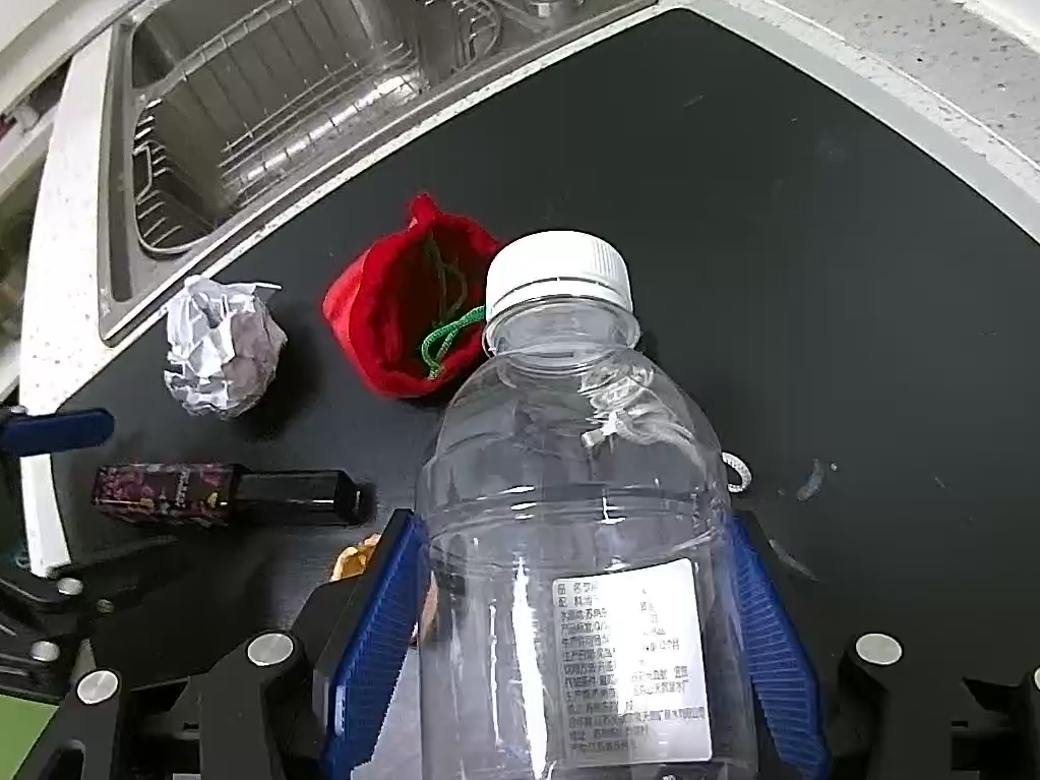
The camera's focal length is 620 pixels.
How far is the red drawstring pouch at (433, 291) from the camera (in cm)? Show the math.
Actual size ≈ 6.4 cm
Edge pixels: (358, 371), (489, 234)
Size in pixels = √((489 - 358)² + (371 - 234)²) = 190 px
Distance from the camera = focal length · actual size / size in pixels = 620 · 6.4 / 190 = 20.9 cm
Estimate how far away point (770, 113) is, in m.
0.275
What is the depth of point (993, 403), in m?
0.189
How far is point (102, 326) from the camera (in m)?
0.283
